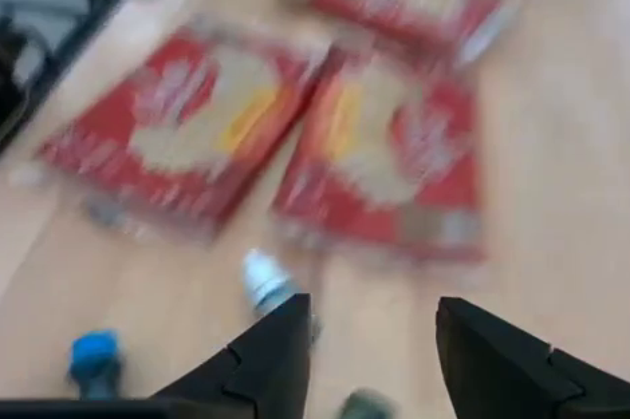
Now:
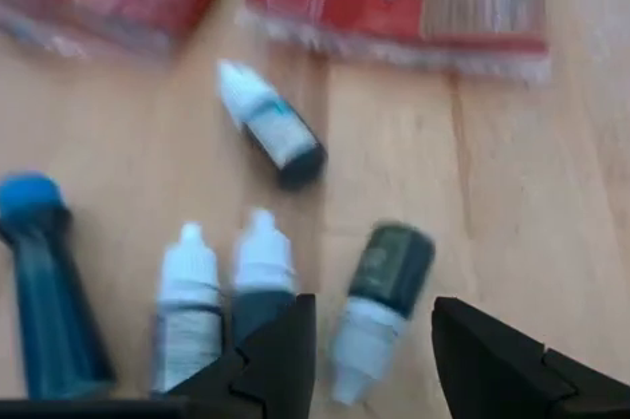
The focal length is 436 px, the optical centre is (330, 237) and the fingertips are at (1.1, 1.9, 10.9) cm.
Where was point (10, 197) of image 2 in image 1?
[86, 349]
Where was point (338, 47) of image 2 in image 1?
[335, 247]
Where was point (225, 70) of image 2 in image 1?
[250, 257]
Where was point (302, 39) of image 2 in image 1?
[309, 237]
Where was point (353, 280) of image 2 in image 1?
out of view
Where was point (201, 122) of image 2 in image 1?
[227, 293]
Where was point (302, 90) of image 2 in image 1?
[307, 276]
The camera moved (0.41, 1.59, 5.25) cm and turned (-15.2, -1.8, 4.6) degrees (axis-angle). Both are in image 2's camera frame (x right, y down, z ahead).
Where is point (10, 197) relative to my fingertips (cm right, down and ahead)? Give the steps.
In image 1: (86, 349)
Lens distortion: small
Without the rotation = (86, 349) rotated by (15.2, 1.8, -4.6) degrees = (117, 248)
Parallax in x = 117 − 10 = 107 px
Pixels from centre = 117 − 330 = -213 px
Depth = (focal length × move right − pixels from centre × move ahead) ÷ parallax = (436 × 0.41 − (-213) × 5.25) ÷ 107 = (178.76 − (-1118.25)) ÷ 107 = 1297.01 ÷ 107 = 12.1 cm
Right of the camera = (x − centre x) × depth ÷ focal length = (10 − 330) × 12.1 ÷ 436 = -8.9 cm
Down from the camera = (y − centre y) × depth ÷ focal length = (197 − 237) × 12.1 ÷ 436 = -1.1 cm
Offset = (right, down, depth) − fingertips = (-8.9, -1.1, 12.1) − (1.1, 1.9, 10.9) = (-10.0, -3.0, 1.2) cm
Between the fingers? no
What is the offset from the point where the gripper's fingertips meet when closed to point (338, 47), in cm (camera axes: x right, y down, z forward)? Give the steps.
In image 1: (335, 247)
Lens distortion: small
Without the rotation = (335, 247) rotated by (15.2, 1.8, -4.6) degrees = (345, 128)
Parallax in y = 128 − 47 = 81 px
Pixels from centre = 128 − 237 = -109 px
Depth = (focal length × move down − pixels from centre × move ahead) ÷ parallax = (436 × 1.59 − (-109) × 5.25) ÷ 81 = (693.24 − (-572.25)) ÷ 81 = 1265.49 ÷ 81 = 15.6 cm
Right of the camera = (x − centre x) × depth ÷ focal length = (338 − 330) × 15.6 ÷ 436 = 0.3 cm
Down from the camera = (y − centre y) × depth ÷ focal length = (47 − 237) × 15.6 ÷ 436 = -6.8 cm
Offset = (right, down, depth) − fingertips = (0.3, -6.8, 15.6) − (1.1, 1.9, 10.9) = (-0.8, -8.7, 4.7) cm
Between the fingers? no
